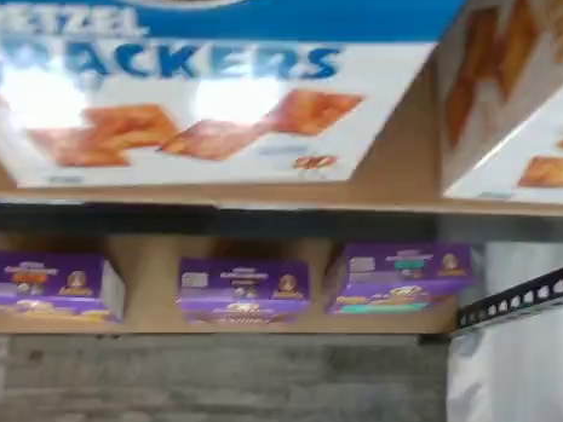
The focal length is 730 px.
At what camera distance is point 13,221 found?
0.357 m

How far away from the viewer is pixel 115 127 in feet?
0.817

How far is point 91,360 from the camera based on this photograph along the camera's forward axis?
1.006 m

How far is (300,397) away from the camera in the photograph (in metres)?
1.015

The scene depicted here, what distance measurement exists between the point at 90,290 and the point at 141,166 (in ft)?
1.638

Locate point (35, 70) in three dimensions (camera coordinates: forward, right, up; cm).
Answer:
(20.9, -6.9, 4.0)

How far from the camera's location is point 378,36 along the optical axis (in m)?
0.194

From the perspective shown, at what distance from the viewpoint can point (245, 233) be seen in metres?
0.375

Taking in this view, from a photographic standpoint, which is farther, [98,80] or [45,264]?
[45,264]

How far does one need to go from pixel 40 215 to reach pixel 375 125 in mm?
173

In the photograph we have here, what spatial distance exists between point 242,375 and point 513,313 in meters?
0.397

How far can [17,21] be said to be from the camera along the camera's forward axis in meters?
0.185

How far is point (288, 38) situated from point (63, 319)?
789 millimetres

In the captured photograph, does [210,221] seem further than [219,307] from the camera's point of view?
No

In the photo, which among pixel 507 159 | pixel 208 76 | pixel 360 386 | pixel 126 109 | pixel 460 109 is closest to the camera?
pixel 208 76

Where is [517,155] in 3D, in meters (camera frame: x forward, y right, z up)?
(0.267, 0.087, 0.021)

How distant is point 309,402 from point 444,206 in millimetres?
735

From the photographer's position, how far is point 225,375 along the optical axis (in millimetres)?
1015

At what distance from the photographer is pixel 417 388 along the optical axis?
1.030m

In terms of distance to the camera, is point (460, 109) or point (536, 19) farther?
point (460, 109)

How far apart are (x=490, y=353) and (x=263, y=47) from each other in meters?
0.844

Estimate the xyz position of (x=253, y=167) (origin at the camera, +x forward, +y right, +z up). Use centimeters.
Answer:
(29.8, -1.1, 1.8)

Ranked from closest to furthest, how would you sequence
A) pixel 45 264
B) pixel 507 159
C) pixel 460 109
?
1. pixel 507 159
2. pixel 460 109
3. pixel 45 264
